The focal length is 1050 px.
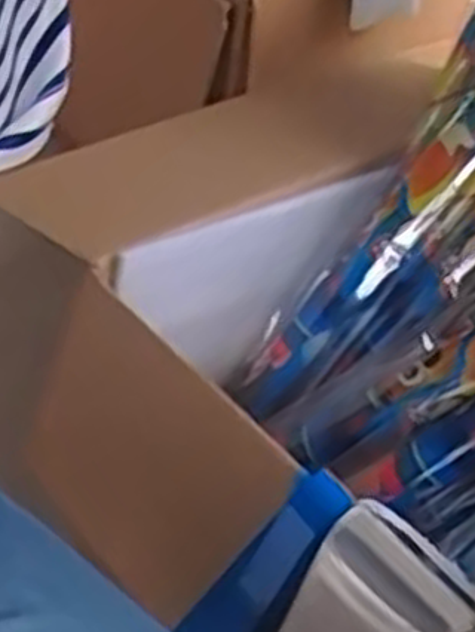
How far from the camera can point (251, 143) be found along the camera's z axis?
3.526 feet

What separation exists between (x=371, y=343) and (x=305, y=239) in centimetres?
11.3

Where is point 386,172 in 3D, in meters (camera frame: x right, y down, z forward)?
(0.126, -0.122, 0.924)

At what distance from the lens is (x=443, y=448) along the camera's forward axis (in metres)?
0.80

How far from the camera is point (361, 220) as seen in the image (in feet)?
3.03

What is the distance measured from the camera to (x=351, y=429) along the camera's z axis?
851 millimetres

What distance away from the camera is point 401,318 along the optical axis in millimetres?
906

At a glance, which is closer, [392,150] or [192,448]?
[192,448]

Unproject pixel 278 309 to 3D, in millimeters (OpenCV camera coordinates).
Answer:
(35, -6, 929)

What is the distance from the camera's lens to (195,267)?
99.8 cm

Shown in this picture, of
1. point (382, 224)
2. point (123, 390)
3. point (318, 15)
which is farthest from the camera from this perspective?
point (318, 15)

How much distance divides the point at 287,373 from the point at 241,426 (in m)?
0.24

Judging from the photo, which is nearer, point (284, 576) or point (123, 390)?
point (284, 576)

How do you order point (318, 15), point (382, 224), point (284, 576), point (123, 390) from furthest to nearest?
point (318, 15), point (382, 224), point (123, 390), point (284, 576)

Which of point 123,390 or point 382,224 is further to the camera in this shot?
point 382,224

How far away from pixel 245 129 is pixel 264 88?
0.05 m

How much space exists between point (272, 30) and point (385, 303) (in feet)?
1.16

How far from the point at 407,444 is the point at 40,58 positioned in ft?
1.87

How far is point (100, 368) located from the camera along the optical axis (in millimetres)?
757

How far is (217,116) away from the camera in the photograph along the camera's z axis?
110.4 centimetres

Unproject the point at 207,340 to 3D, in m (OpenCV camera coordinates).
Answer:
(-0.028, 0.023, 0.969)

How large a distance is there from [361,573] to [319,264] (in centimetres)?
35.0

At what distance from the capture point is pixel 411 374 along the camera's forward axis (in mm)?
844
